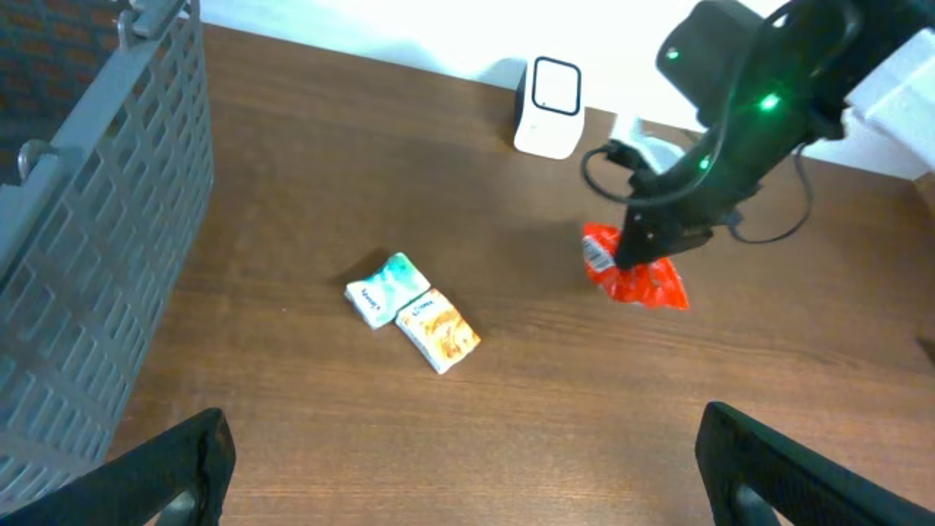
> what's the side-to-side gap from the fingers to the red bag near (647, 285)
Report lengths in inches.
7.2 right
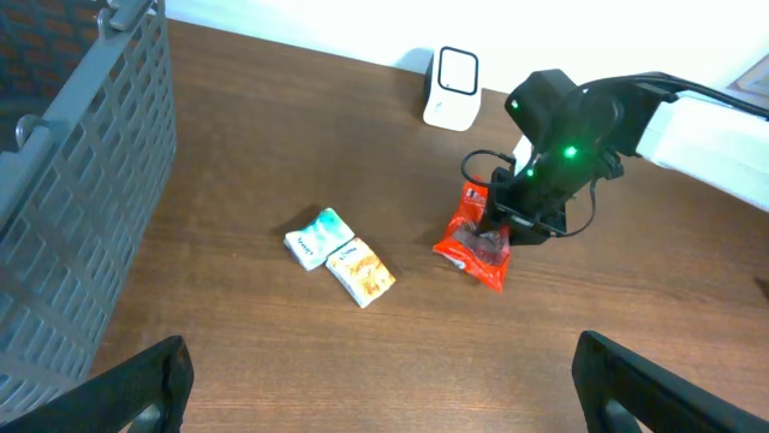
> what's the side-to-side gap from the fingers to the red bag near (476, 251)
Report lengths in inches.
4.7 right
